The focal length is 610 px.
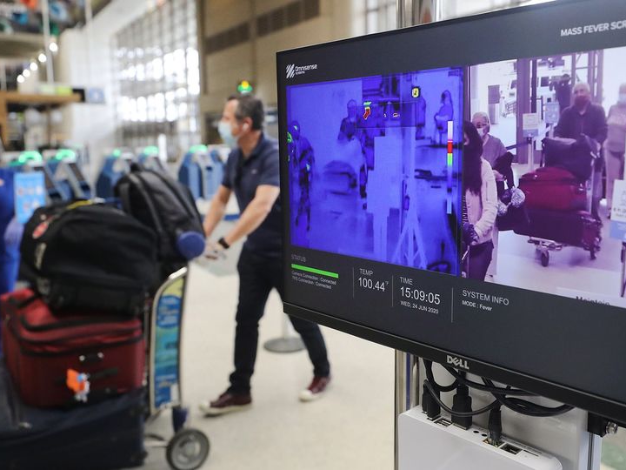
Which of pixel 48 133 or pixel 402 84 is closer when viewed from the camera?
pixel 402 84

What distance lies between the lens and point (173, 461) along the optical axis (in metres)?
2.82

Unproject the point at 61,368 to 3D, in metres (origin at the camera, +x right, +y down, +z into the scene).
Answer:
(-1.05, 0.56, 2.59)

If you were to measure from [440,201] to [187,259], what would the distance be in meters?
2.10

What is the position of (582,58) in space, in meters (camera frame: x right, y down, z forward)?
(0.35, -0.23, 0.79)

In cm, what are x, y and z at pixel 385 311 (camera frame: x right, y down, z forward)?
(13, 14, 110)

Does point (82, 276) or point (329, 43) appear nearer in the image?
point (329, 43)

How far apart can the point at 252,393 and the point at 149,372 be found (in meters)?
1.01

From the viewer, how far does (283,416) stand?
3.44 m

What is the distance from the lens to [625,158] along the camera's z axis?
762mm

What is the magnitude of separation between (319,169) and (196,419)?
263cm

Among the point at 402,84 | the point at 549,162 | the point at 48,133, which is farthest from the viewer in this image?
the point at 48,133

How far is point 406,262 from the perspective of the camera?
1.05 metres

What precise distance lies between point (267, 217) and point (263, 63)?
16252mm

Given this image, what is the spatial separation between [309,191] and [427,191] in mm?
281

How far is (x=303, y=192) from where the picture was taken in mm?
1223

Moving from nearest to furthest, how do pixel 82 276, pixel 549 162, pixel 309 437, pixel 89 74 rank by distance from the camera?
pixel 549 162, pixel 82 276, pixel 309 437, pixel 89 74

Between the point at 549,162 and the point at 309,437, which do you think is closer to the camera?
the point at 549,162

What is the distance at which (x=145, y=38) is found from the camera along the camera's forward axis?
83.1ft

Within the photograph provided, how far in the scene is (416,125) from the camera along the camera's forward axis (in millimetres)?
998

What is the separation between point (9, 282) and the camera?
3652mm

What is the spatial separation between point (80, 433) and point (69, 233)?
32.6 inches

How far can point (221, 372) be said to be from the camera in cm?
411
